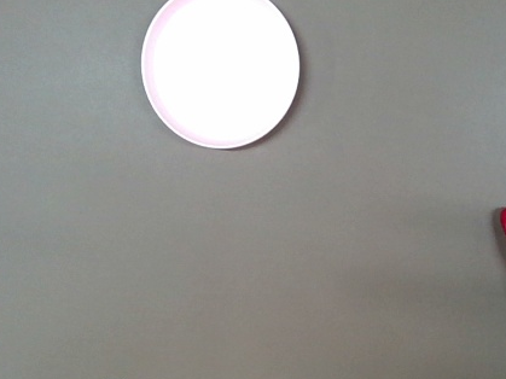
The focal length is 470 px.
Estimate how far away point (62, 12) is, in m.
0.600
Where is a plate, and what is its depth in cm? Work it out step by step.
Pixel: (221, 58)
Edge pixels: (141, 64), (298, 64)
Apparent span = 298 − 141 = 157 px
Actual span ≈ 19.8 cm
Depth = focal length × actual span / apparent span = 470 × 19.8 / 157 = 59.3 cm
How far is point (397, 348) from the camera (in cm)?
66.9
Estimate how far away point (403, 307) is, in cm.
65.6
